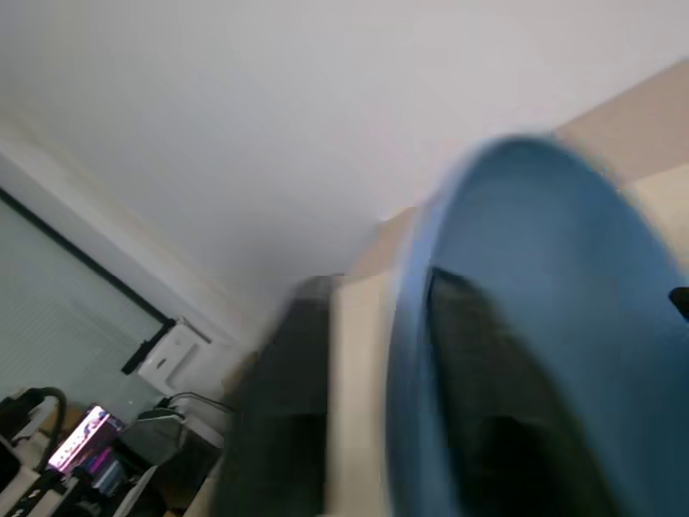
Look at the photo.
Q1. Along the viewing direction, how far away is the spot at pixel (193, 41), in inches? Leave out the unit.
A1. 30.3

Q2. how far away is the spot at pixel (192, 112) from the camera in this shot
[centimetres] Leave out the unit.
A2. 87.4

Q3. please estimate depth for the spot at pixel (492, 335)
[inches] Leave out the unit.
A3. 2.8

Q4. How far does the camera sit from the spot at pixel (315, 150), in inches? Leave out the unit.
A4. 32.6

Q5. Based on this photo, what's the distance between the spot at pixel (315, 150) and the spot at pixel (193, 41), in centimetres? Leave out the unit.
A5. 29.6

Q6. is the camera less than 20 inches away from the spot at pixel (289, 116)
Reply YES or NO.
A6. NO

